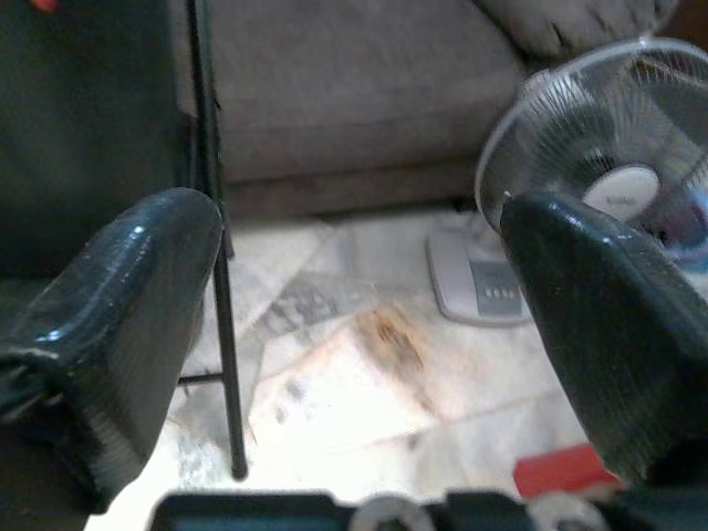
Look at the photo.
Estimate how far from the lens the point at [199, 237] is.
Around 8.6 cm

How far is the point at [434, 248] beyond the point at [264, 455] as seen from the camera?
Around 28.0 cm

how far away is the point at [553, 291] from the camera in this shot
Around 8.3 cm

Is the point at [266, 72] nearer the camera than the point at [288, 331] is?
Yes

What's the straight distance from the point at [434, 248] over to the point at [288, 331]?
Around 37.6 cm

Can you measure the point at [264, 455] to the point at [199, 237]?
Around 73.3 cm

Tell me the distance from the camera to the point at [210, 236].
Around 9.2 cm

